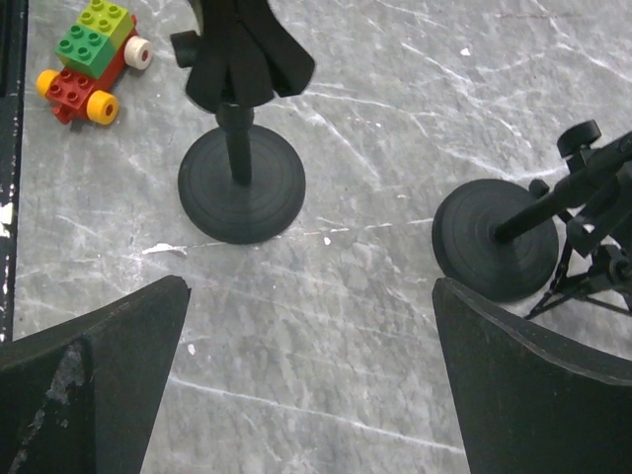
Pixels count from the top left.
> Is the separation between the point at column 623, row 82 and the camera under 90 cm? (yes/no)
yes
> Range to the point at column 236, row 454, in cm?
32.4
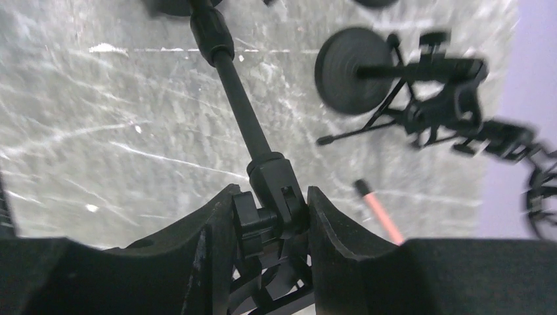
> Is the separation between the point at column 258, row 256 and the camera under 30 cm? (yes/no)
yes
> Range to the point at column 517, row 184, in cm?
48.6
